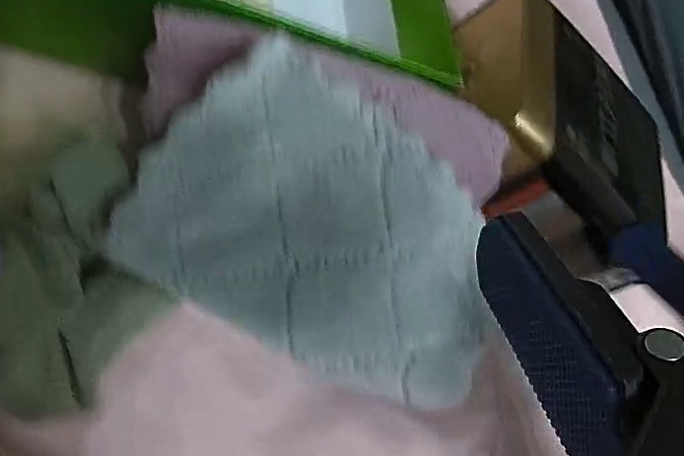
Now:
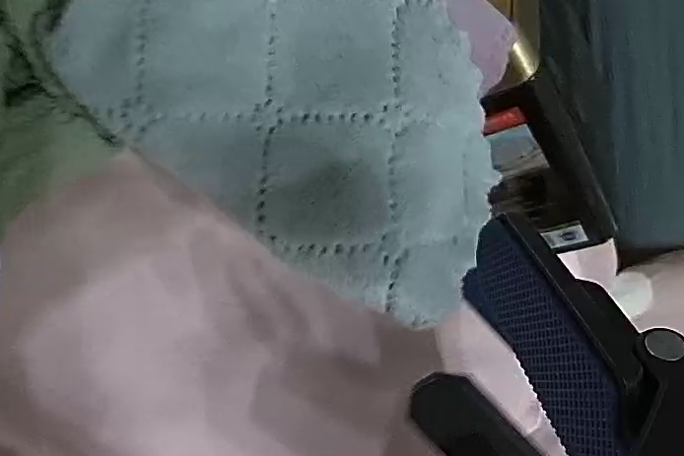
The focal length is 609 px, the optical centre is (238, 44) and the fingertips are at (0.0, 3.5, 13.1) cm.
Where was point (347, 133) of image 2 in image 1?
[352, 269]
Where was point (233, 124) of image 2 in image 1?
[260, 277]
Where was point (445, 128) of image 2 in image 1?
[437, 249]
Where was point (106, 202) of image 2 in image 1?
[179, 337]
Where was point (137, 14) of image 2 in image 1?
[169, 206]
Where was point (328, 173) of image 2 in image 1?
[341, 303]
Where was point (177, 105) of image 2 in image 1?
[214, 269]
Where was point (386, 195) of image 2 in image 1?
[391, 313]
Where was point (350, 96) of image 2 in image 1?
[350, 240]
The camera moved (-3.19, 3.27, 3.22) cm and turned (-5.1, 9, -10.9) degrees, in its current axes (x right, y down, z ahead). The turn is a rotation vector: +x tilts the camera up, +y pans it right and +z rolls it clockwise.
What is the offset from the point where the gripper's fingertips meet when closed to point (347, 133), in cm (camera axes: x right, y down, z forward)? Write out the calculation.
In image 1: (352, 269)
Lens distortion: significant, but it mostly cancels in the depth
With the camera's turn undone = (352, 269) rotated by (5.1, -9, 10.9) degrees = (216, 215)
Parallax in x = 216 − 347 = -131 px
Pixels from centre = 216 − 238 = -22 px
Depth = (focal length × move right − pixels from centre × move ahead) ÷ parallax = (609 × (-3.19) − (-22) × 3.22) ÷ (-131) = (-1942.71 − (-70.84)) ÷ (-131) = -1871.87 ÷ (-131) = 14.3 cm
Right of the camera = (x − centre x) × depth ÷ focal length = (347 − 238) × 14.3 ÷ 609 = 2.6 cm
Down from the camera = (y − centre y) × depth ÷ focal length = (133 − 44) × 14.3 ÷ 609 = 2.1 cm
Offset = (right, down, depth) − fingertips = (2.6, 2.1, 14.3) − (0.0, 3.5, 13.1) = (2.6, -1.4, 1.2) cm
Would the fingertips close on that exact spot? no
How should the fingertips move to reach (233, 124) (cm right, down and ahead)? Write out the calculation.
In image 1: (260, 277)
Lens distortion: small
With the camera's turn undone = (260, 277) rotated by (5.1, -9, 10.9) degrees = (126, 210)
Parallax in x = 126 − 233 = -107 px
Pixels from centre = 126 − 238 = -112 px
Depth = (focal length × move right − pixels from centre × move ahead) ÷ parallax = (609 × (-3.19) − (-112) × 3.22) ÷ (-107) = (-1942.71 − (-360.64)) ÷ (-107) = -1582.07 ÷ (-107) = 14.8 cm
Right of the camera = (x − centre x) × depth ÷ focal length = (233 − 238) × 14.8 ÷ 609 = -0.1 cm
Down from the camera = (y − centre y) × depth ÷ focal length = (124 − 44) × 14.8 ÷ 609 = 1.9 cm
Offset = (right, down, depth) − fingertips = (-0.1, 1.9, 14.8) − (0.0, 3.5, 13.1) = (-0.1, -1.6, 1.7) cm
Would the fingertips close on that exact spot? no
